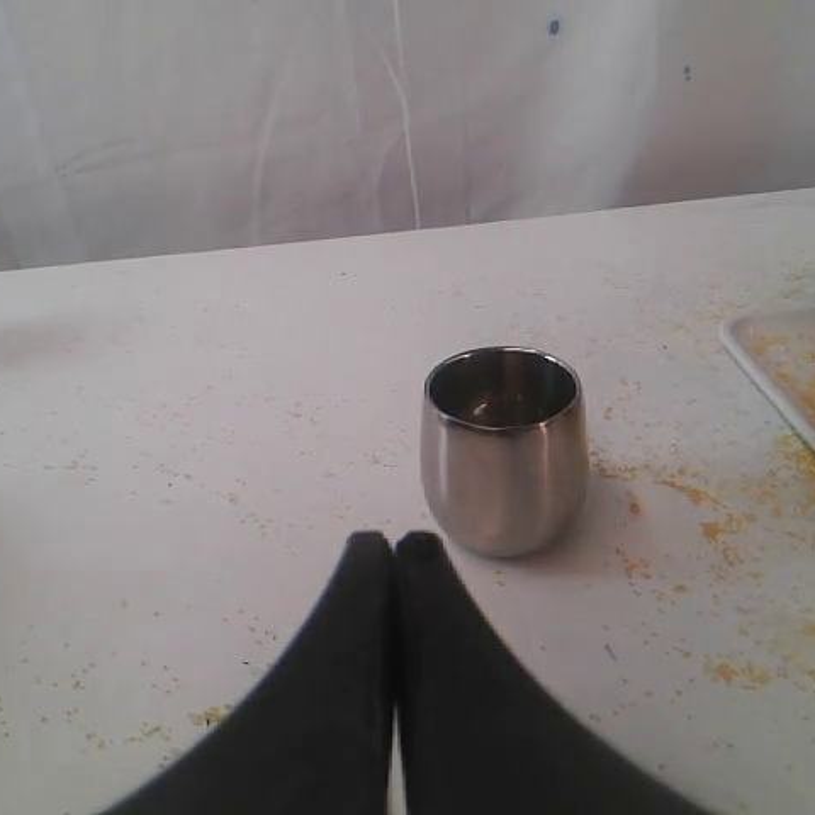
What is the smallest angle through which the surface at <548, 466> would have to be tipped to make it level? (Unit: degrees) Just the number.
85
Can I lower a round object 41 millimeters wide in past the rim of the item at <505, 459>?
Yes
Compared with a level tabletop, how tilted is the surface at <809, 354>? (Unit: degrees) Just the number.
1
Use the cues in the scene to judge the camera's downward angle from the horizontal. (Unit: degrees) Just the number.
32
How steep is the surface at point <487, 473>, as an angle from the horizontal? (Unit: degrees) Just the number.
89
